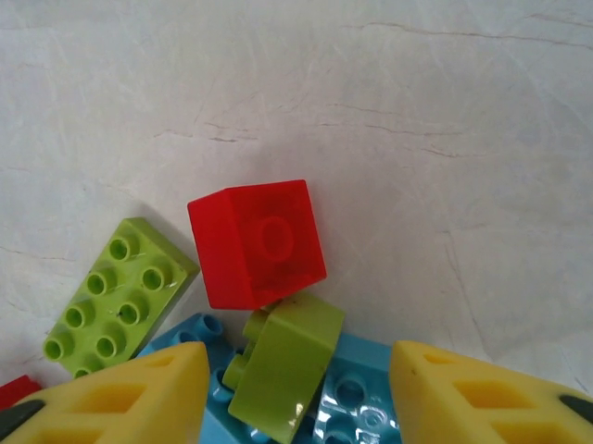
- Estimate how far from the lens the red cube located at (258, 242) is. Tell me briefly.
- That's 9.7 centimeters.
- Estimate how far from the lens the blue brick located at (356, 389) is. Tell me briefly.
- That's 10.3 centimeters.
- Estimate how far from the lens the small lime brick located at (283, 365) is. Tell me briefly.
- That's 9.6 centimeters.
